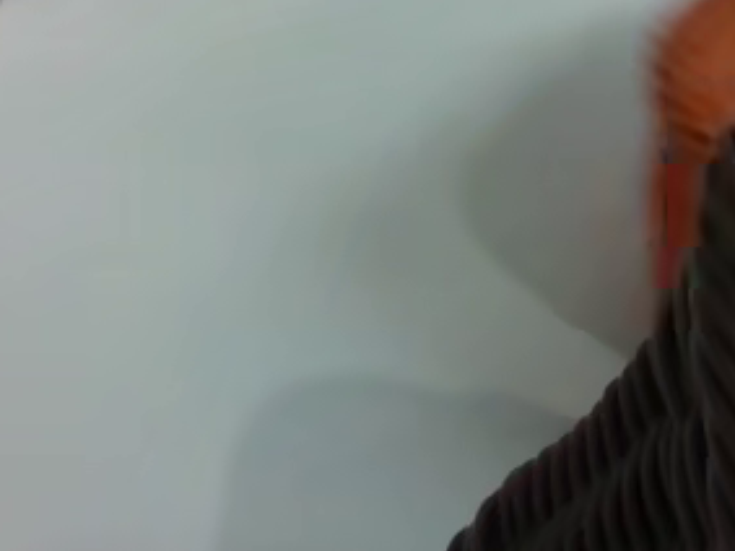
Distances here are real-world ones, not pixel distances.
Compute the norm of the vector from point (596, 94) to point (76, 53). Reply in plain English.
Roughly 160 millimetres.
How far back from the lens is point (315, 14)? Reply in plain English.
Roughly 487 millimetres from the viewpoint.
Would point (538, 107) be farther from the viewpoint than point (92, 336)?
yes
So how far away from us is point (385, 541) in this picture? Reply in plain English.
Maybe 365 millimetres.
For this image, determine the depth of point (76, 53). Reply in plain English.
Depth: 448 millimetres.
